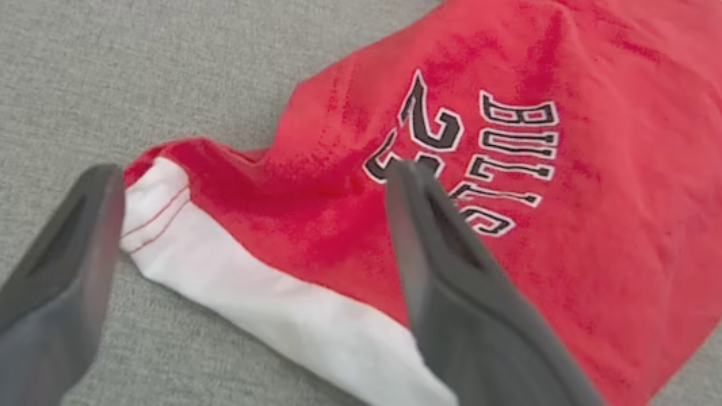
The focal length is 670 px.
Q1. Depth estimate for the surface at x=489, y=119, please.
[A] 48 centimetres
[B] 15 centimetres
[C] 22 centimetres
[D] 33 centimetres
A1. C

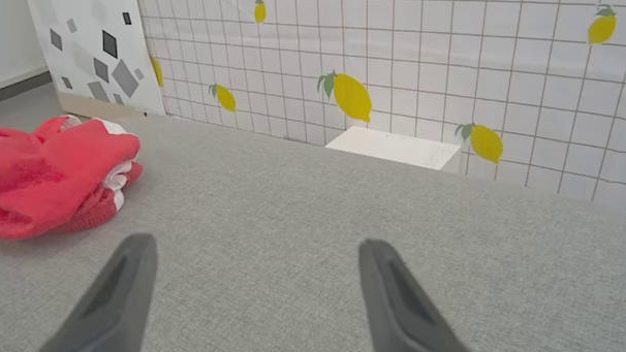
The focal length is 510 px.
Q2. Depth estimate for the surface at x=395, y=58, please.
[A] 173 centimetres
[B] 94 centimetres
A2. B

